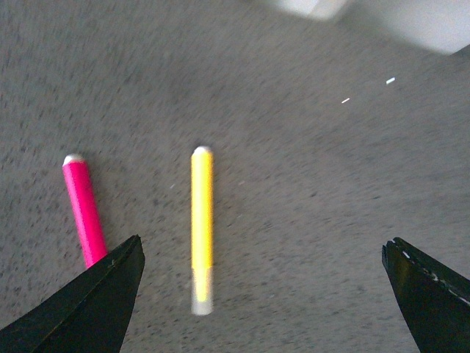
The yellow marker at (201, 159), left of the hand or right of it?
=> left
The pink pen at (74, 168) — left of the gripper or not?
=> Yep.
What's the approach-axis offset to the yellow marker at (201, 159) from the fingertips (cm)? Just the number.
=> 13.9
